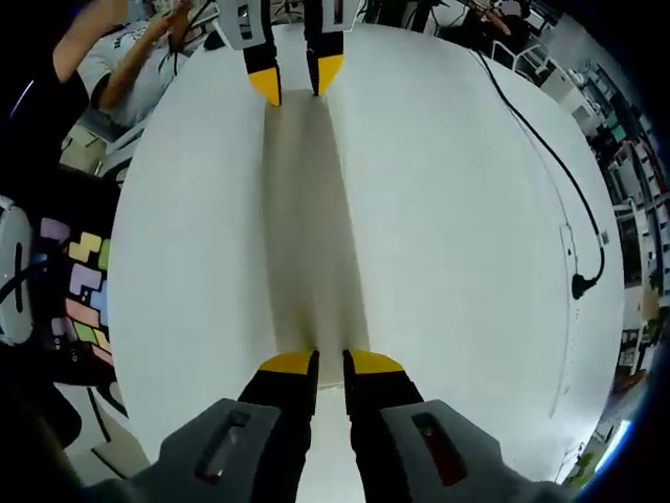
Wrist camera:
Q: depth from camera for pixel (358, 169)
A) 17.7 cm
B) 27.9 cm
C) 43.9 cm
A: A) 17.7 cm
Q: Say the depth of pixel (286, 179).
A) 15.3 cm
B) 8.6 cm
A: A) 15.3 cm
Q: Determine whether pixel (515, 283) or pixel (321, 392) is closer to the camera.
A) pixel (515, 283)
B) pixel (321, 392)
A: B) pixel (321, 392)
Q: Quick one: depth of pixel (237, 358)?
A) 30.5 cm
B) 6.6 cm
C) 14.2 cm
D) 65.7 cm
A: C) 14.2 cm
Q: Need depth of pixel (257, 301) from the camera.
A) 22.0 cm
B) 15.2 cm
A: B) 15.2 cm
